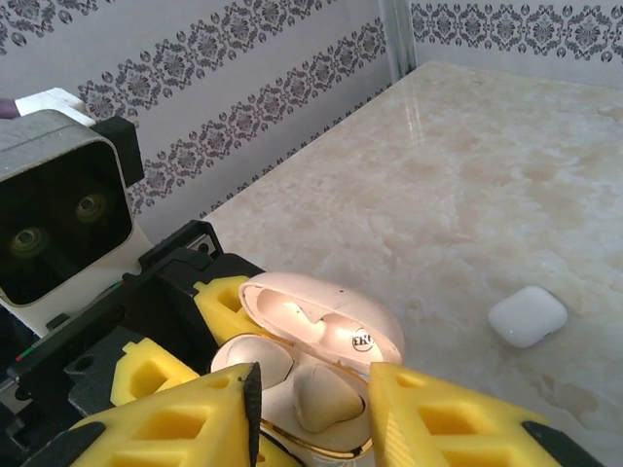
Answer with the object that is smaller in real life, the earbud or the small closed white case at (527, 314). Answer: The earbud
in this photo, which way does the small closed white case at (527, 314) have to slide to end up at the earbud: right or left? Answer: Left
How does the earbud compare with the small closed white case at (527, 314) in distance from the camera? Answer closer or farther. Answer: Closer
